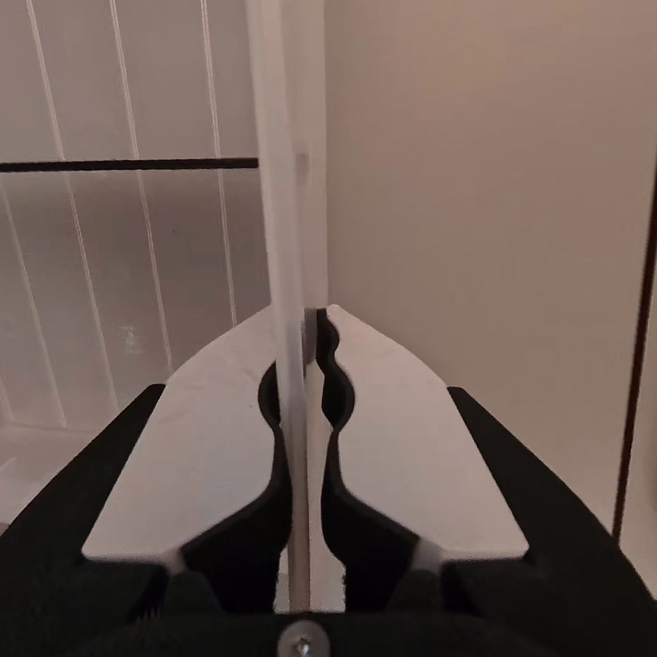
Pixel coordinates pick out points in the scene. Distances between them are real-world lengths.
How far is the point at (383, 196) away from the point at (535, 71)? 7.2 cm.
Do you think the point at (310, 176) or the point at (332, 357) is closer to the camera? The point at (332, 357).
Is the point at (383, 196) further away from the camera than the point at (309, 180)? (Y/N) Y.
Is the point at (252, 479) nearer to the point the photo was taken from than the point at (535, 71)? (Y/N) Y.
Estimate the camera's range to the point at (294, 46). 12.9 cm.
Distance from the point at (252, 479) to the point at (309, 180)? 11.6 cm.
